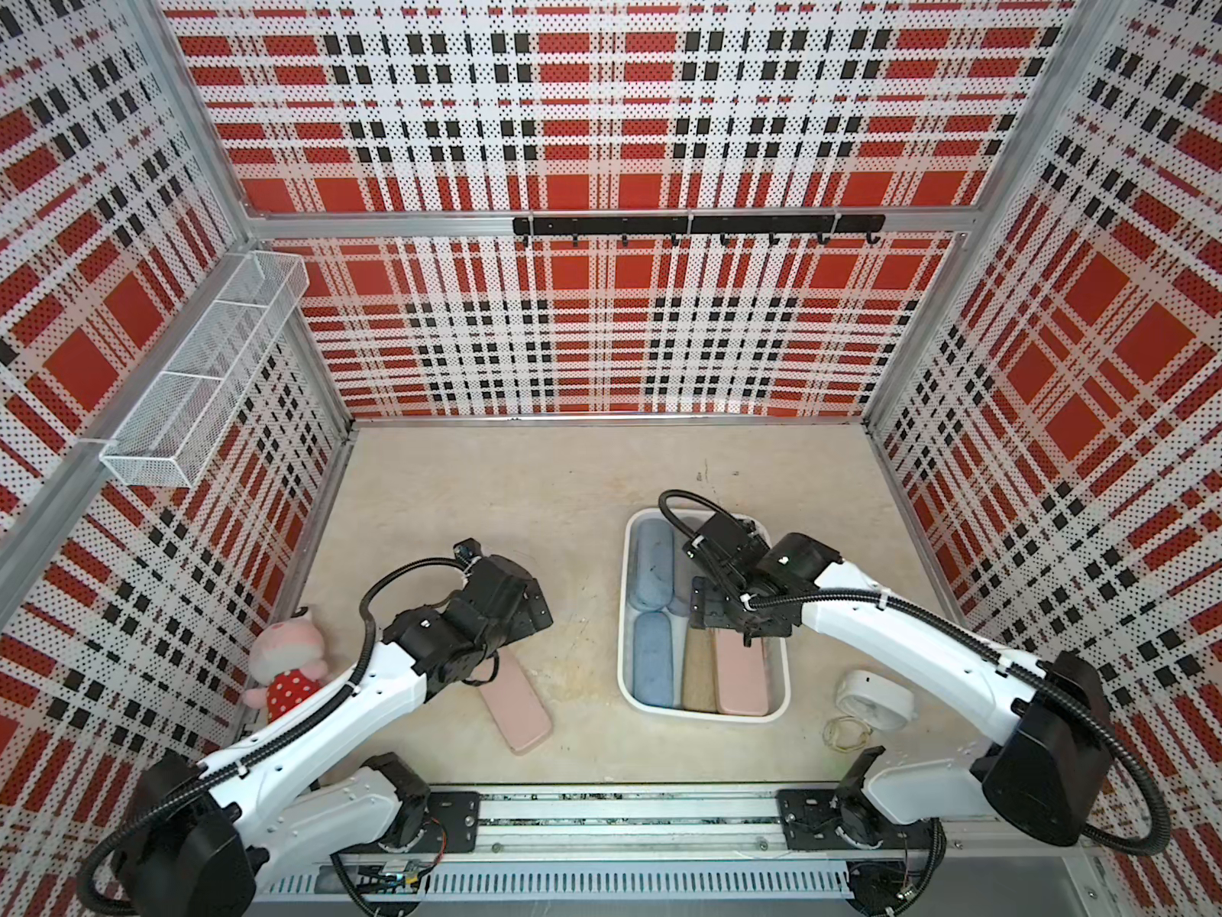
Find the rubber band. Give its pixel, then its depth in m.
(865, 731), 0.814 m
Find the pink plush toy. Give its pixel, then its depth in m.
(279, 649), 0.835 m
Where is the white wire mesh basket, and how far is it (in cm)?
(169, 436), 69.8 cm
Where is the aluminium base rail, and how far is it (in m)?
(778, 834), 0.743 m
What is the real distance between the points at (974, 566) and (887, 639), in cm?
63.2
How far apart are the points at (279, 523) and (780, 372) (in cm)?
104.8
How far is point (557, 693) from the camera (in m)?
0.87
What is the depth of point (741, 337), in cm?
113.6
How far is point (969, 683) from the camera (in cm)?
43.9
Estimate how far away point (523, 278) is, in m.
1.02
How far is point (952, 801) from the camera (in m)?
0.54
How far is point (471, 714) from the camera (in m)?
0.83
